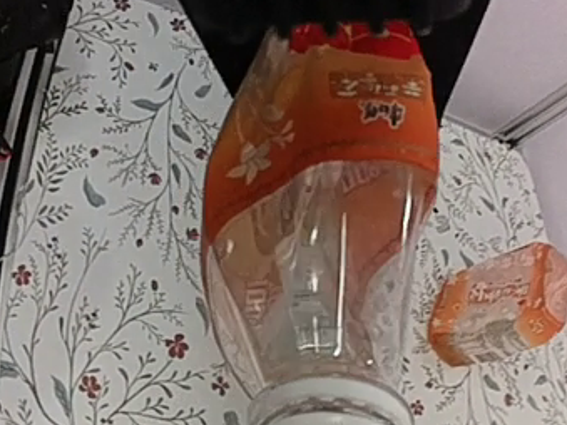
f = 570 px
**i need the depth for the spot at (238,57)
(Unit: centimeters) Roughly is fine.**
roughly 14 cm

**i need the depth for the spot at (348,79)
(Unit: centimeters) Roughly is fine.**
roughly 12 cm

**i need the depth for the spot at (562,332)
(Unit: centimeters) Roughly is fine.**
roughly 72 cm

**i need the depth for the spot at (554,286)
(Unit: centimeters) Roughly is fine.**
roughly 47 cm

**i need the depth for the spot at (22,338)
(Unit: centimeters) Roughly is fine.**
roughly 36 cm

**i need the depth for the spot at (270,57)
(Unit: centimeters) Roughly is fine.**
roughly 13 cm

